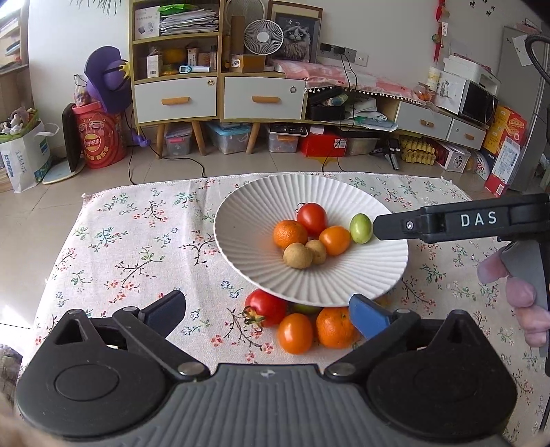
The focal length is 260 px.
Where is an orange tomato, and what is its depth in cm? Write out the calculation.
Position in the image: (295, 333)
Edges: (276, 335), (313, 333)
Apparent span = √((313 − 276)² + (335 − 333)²) = 37 px
Physical span ≈ 3.0 cm
Depth = focal length × physical span / apparent span = 260 × 3.0 / 37 = 21.1 cm
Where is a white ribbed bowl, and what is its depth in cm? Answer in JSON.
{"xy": [240, 206], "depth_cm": 29.6}
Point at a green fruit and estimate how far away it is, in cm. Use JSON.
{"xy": [360, 228], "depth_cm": 26.7}
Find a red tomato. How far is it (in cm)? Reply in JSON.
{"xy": [266, 306], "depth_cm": 20.6}
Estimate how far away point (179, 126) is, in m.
1.08
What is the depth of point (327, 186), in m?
0.34
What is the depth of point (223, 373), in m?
0.06
